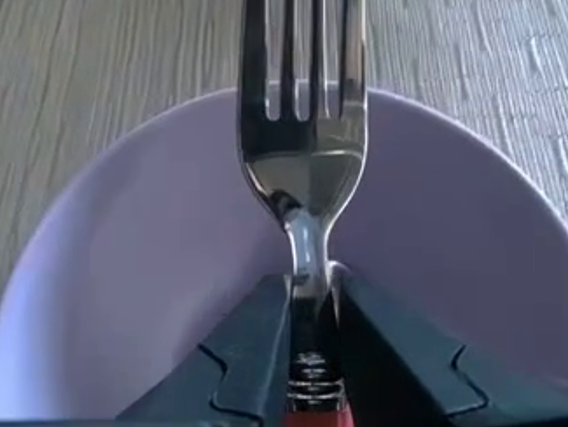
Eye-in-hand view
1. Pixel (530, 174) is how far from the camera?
9.0 inches
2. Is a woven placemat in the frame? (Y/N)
Y
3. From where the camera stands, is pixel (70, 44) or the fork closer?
the fork
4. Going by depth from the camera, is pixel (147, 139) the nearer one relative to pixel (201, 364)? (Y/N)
N
